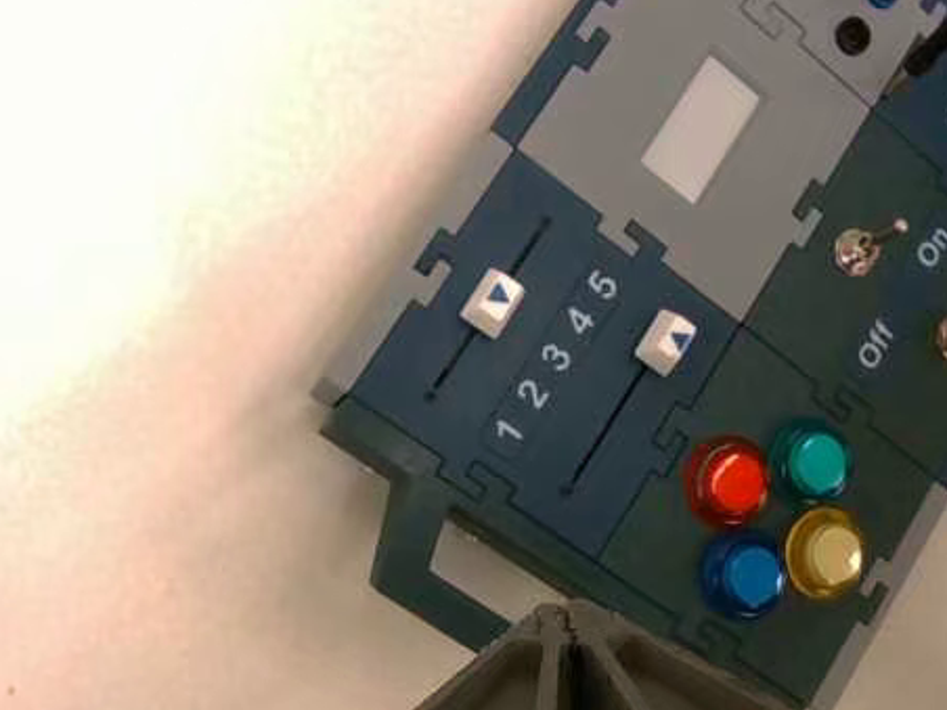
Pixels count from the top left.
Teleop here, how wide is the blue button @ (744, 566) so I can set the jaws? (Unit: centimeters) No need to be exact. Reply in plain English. Maybe 3 centimetres.
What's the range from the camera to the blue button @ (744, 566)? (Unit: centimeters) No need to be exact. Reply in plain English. Looks like 31 centimetres.
